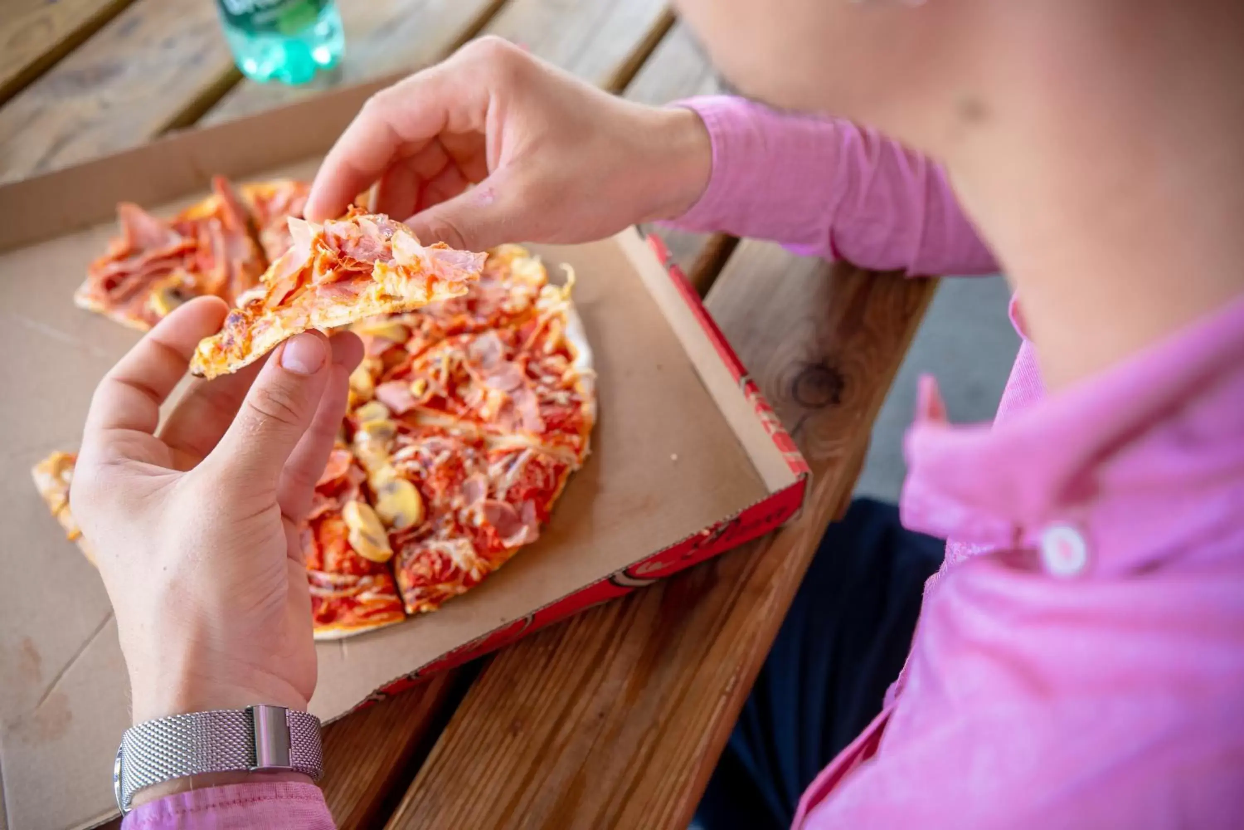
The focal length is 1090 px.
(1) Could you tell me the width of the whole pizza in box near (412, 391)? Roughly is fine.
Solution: about 261 mm
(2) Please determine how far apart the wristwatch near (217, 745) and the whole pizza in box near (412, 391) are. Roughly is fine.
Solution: about 231 mm
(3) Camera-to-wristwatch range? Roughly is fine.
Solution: about 369 mm
